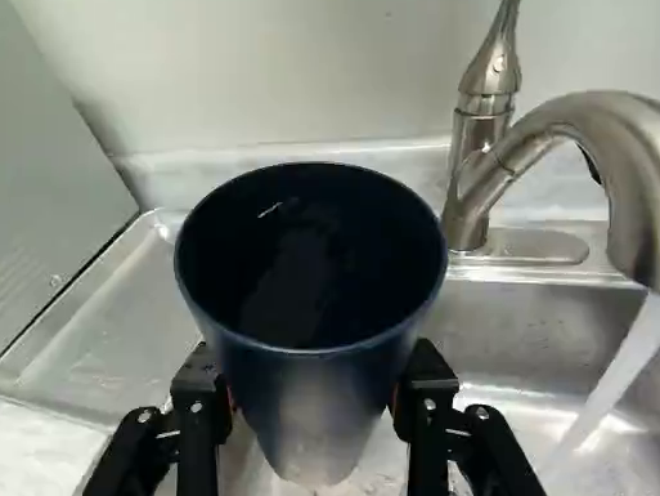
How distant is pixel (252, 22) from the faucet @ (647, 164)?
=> approximately 387 millimetres
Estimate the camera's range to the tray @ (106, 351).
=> approximately 328 millimetres
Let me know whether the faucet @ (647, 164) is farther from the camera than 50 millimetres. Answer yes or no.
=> yes
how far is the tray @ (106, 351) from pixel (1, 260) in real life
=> approximately 142 millimetres
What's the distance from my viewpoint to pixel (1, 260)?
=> approximately 300 millimetres
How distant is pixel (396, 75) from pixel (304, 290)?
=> approximately 324 millimetres
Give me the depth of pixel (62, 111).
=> approximately 369 millimetres
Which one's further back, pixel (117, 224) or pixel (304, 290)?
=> pixel (117, 224)
